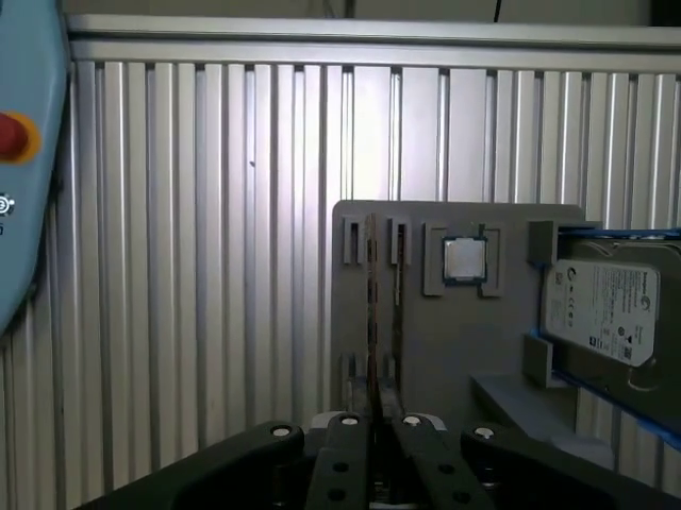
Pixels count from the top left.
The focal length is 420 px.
If you measured straight from the spot at 468,493 to the spot at 546,85 with a ruler, what would you get?
Answer: 35.4 cm
what depth is the spot at 613,283 at
Answer: 25.7 cm
How far apart are the spot at 521,240 and the spot at 275,281 in real space, point to point?
Answer: 20.4 cm
Please report the distance between the lens and the spot at 565,164.
Answer: 34.6 cm
Is the spot at 468,493 further away from the camera than the spot at 546,85? (yes/no)
Answer: no
Give me the range from the camera to the spot at 521,240.
Answer: 34.0 cm
How far do you reckon the spot at 565,164 is from the spot at 624,276?
Answer: 13.4 cm
